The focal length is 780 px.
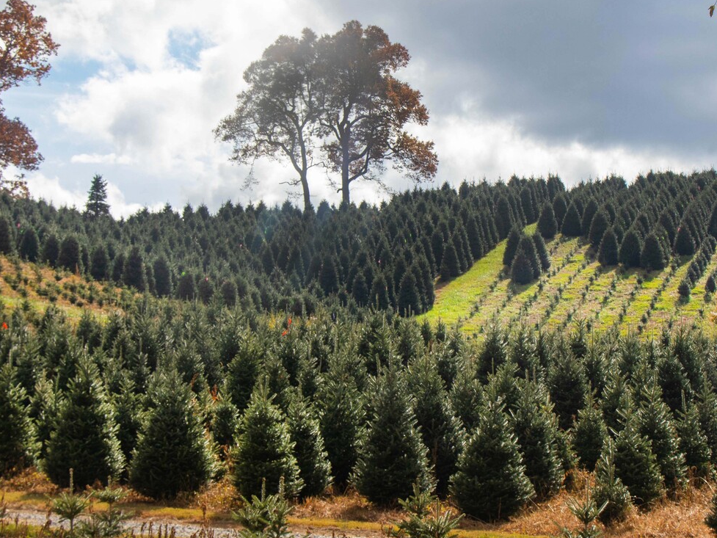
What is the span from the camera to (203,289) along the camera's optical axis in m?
53.4

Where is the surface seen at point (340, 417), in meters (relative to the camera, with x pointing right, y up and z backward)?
(-0.52, -4.23, -22.48)

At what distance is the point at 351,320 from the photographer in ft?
137

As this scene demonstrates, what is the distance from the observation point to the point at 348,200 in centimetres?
6816

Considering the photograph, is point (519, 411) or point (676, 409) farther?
point (676, 409)

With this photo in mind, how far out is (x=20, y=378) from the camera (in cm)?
2818

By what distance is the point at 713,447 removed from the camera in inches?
1007

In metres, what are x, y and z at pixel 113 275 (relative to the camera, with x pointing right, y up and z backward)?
(-16.59, -0.44, -53.25)

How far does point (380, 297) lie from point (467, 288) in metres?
9.20

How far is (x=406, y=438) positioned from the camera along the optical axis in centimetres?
1995

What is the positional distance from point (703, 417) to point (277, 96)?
160ft

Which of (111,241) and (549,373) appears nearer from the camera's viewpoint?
(549,373)

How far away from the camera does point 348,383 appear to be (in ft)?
76.7

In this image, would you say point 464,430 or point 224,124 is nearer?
point 464,430

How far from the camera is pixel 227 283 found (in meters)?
53.3

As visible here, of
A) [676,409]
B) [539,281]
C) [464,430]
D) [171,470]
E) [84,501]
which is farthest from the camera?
[539,281]

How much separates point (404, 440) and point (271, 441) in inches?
136

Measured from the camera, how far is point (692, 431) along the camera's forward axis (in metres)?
23.8

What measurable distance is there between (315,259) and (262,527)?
53.7m

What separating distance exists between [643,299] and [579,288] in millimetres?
5155

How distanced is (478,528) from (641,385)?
9550 millimetres

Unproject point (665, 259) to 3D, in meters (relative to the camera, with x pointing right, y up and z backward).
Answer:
(25.28, 0.80, -64.34)

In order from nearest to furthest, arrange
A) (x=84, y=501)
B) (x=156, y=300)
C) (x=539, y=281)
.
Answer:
(x=84, y=501) → (x=156, y=300) → (x=539, y=281)
